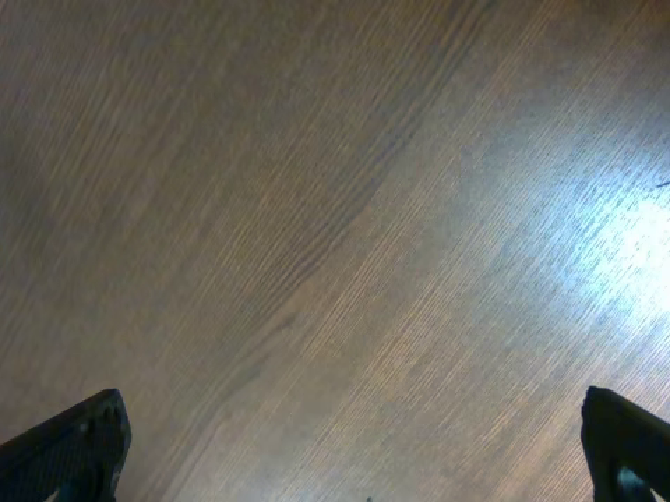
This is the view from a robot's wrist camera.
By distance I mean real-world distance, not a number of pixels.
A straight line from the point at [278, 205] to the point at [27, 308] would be 20.7 cm long.
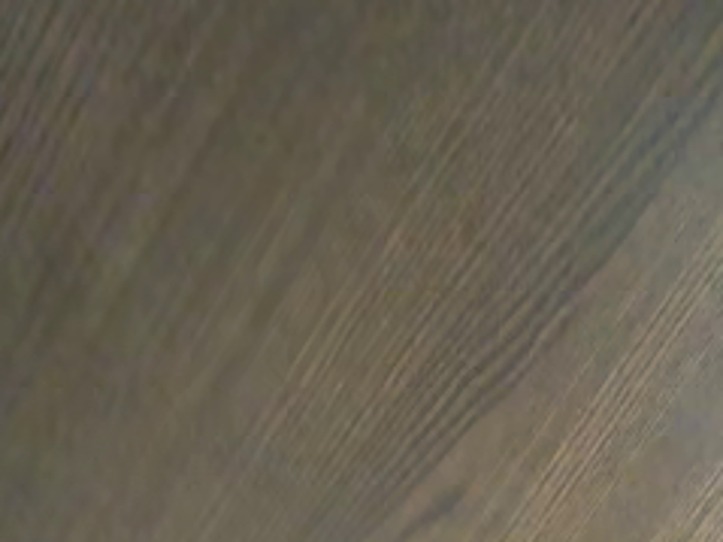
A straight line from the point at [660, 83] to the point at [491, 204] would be 6.7 cm long.
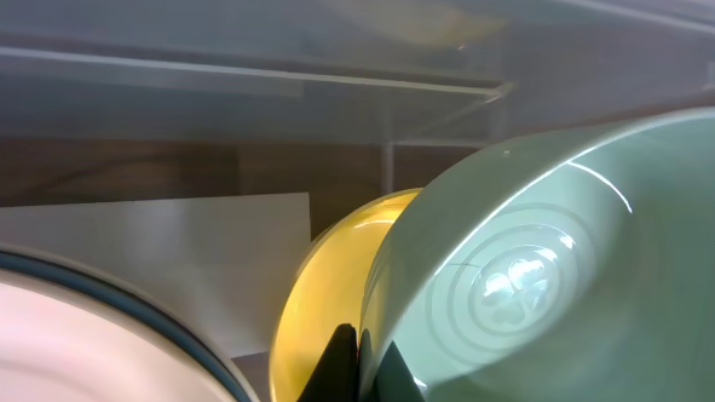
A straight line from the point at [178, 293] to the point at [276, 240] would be 4.6 cm long.
